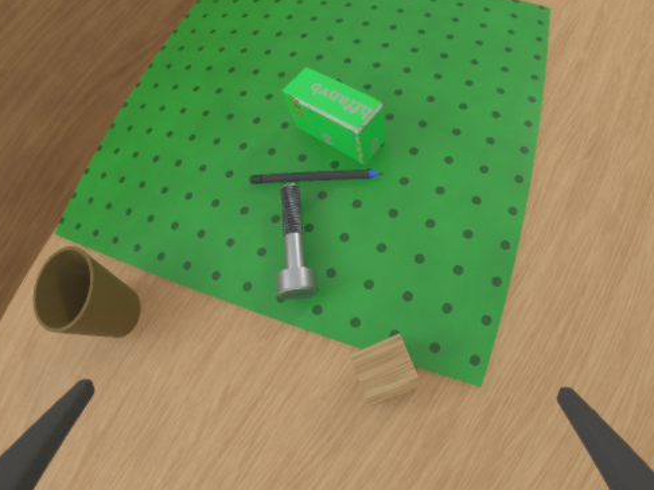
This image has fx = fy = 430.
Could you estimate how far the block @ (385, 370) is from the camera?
10.2in.
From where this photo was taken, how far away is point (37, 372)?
13.8in.
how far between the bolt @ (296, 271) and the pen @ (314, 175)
3.6in.
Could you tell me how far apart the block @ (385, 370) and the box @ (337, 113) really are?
7.5in.
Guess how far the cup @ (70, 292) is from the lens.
12.7in.
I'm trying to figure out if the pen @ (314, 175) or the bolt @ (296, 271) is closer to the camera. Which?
The bolt.
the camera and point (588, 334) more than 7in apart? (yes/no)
Yes.
